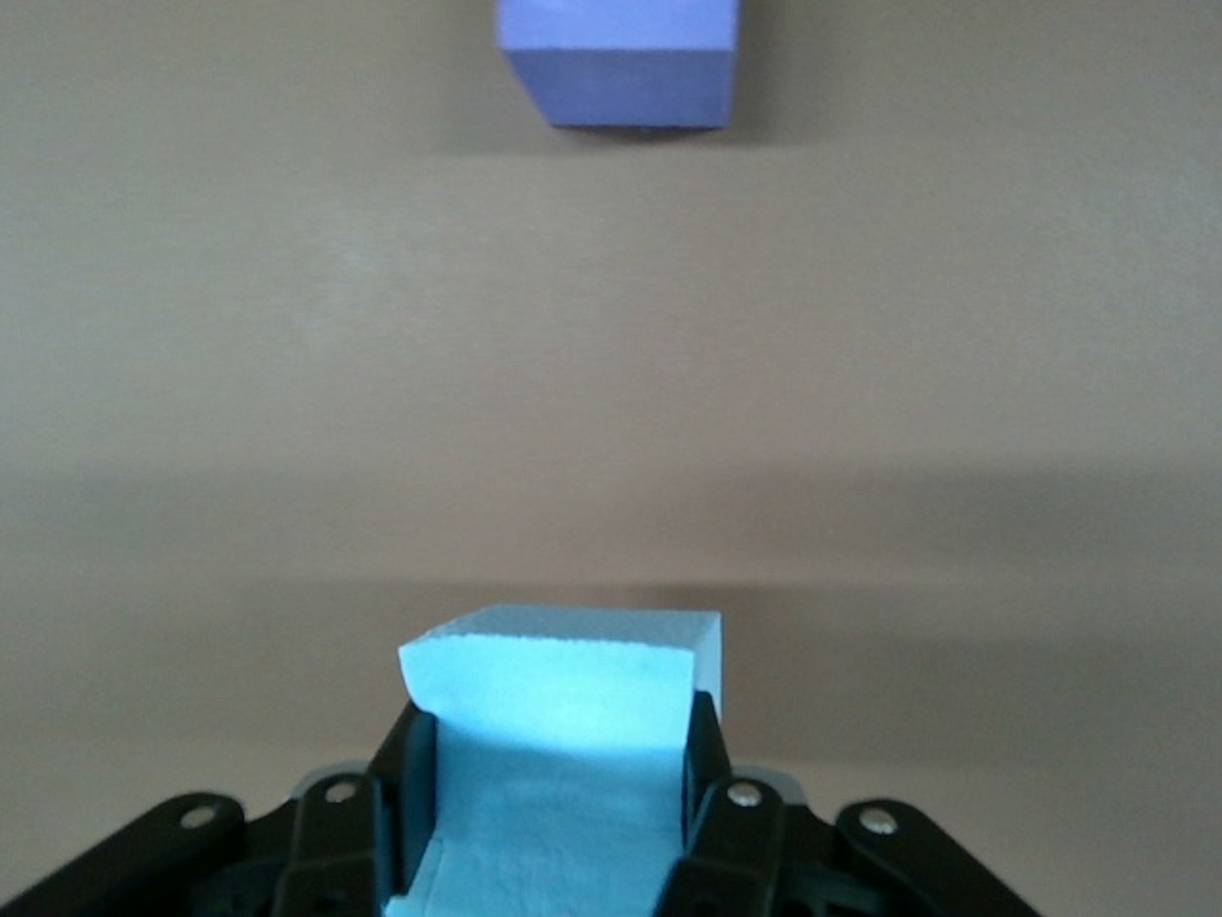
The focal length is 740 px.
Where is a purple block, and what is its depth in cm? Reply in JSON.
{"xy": [596, 62], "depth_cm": 19.0}
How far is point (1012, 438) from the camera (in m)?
0.243
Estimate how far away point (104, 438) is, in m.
0.277
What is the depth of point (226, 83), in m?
0.254
